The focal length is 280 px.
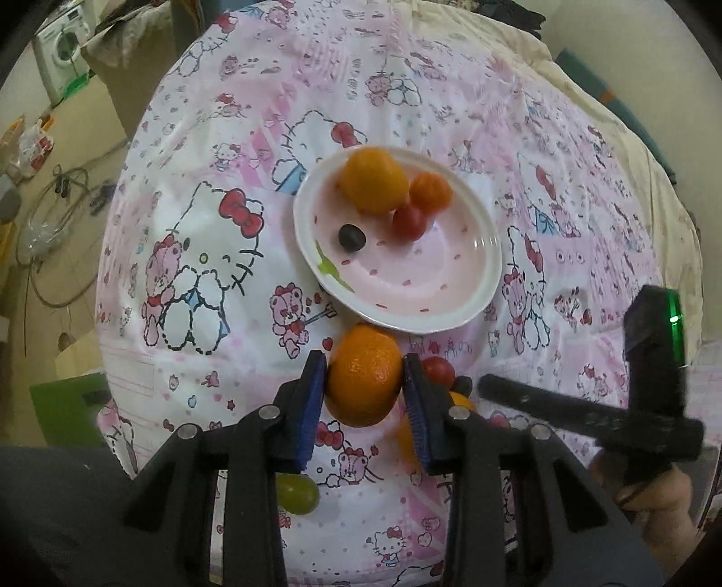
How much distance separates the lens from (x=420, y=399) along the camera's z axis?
8.6cm

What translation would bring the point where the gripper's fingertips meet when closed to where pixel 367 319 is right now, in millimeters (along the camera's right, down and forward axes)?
(3, -14, 63)

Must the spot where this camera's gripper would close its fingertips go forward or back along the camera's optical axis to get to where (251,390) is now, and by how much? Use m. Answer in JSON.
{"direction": "forward", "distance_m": 0.038}

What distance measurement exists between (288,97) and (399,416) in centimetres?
34.8

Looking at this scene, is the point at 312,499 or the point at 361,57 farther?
the point at 361,57

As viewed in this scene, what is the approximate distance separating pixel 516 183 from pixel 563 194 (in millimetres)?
135

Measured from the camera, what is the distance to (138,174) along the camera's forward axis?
0.710 ft

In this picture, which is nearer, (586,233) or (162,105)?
(162,105)

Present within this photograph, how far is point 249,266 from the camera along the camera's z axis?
7.57 inches

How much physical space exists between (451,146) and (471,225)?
12.8 centimetres

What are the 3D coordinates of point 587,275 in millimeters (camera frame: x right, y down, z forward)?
(319, -21, 300)

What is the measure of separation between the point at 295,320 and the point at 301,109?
0.791 ft

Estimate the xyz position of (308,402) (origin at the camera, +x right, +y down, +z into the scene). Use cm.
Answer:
(-1.8, 3.7, 8.5)

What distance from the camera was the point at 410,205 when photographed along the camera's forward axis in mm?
246

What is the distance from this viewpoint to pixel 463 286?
0.248 metres

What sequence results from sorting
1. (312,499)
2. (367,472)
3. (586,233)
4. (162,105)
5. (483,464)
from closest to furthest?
1. (483,464)
2. (312,499)
3. (367,472)
4. (162,105)
5. (586,233)

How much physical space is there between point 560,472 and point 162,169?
0.348m

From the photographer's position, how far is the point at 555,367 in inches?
9.46

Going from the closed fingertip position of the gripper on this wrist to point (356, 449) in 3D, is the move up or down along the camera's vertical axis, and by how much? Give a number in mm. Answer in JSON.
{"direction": "down", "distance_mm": 81}

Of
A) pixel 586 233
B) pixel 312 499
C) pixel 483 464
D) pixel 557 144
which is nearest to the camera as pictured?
pixel 483 464

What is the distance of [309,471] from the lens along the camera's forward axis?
0.539 feet

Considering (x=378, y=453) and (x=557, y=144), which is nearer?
(x=378, y=453)

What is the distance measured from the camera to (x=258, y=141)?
0.230 metres

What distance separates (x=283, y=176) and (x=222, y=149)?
6.7 cm

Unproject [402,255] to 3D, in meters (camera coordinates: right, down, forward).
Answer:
(0.036, -0.031, 0.253)

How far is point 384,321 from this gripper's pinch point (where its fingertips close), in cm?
7.0

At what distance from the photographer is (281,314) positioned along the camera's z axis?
0.196 metres
